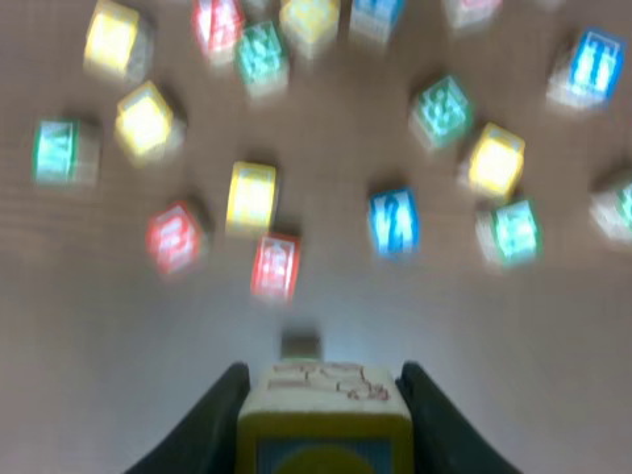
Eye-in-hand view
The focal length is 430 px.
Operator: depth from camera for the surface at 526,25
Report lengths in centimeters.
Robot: 30.9 cm
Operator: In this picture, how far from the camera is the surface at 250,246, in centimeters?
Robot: 32.1 cm
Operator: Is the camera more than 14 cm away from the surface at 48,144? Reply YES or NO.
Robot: YES
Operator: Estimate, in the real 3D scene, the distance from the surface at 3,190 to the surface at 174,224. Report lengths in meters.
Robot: 0.149 m
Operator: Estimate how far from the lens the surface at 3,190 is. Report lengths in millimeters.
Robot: 324 mm
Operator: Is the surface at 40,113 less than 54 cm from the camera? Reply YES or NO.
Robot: YES
